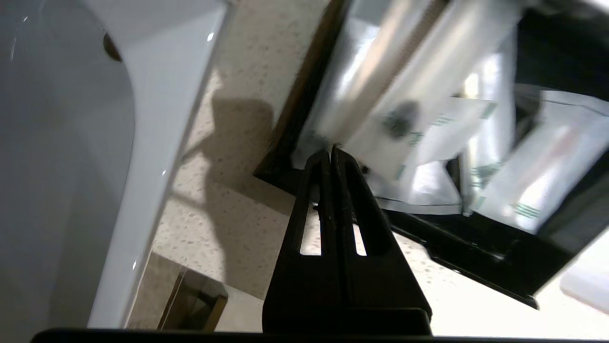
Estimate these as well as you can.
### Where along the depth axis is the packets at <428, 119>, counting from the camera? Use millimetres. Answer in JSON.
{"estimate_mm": 177}

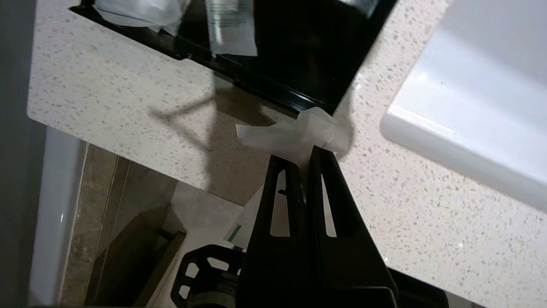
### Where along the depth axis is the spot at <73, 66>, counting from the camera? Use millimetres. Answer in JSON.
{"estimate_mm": 268}

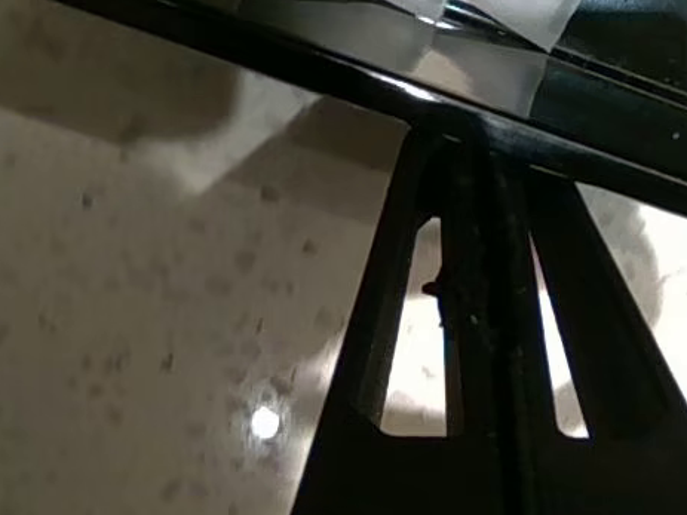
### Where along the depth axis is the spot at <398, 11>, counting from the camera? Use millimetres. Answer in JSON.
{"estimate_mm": 133}

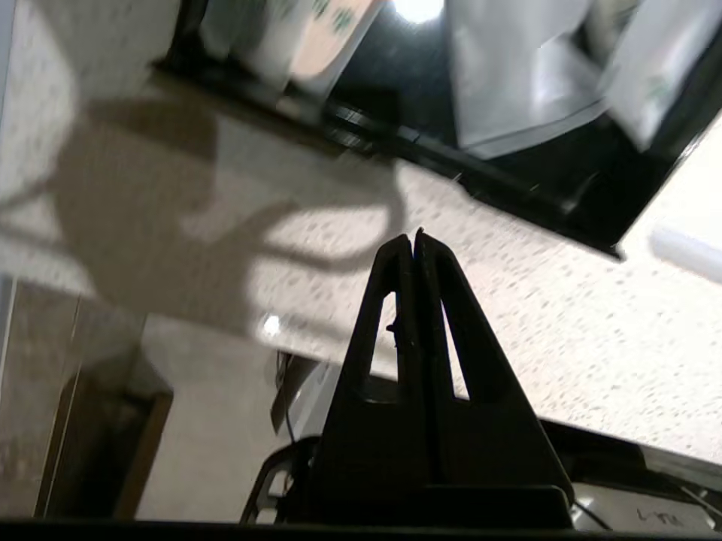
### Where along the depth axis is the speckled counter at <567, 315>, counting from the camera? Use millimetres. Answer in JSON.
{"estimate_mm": 292}

